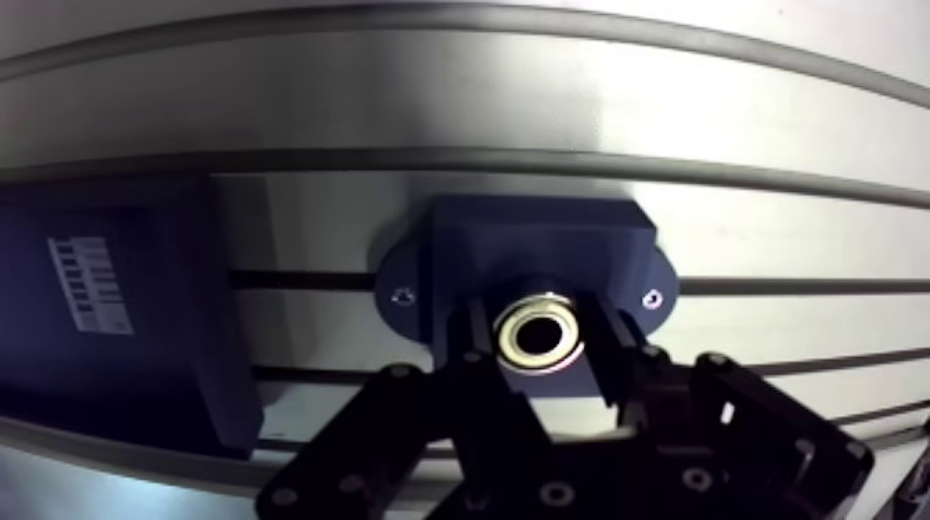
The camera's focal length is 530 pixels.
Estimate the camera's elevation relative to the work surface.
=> It's 7.0 inches up.
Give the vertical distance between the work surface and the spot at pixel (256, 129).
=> Its height is 0.0 inches.
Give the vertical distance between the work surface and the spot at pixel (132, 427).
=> It's 0.8 inches up.
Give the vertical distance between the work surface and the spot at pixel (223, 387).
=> It's 1.1 inches up.
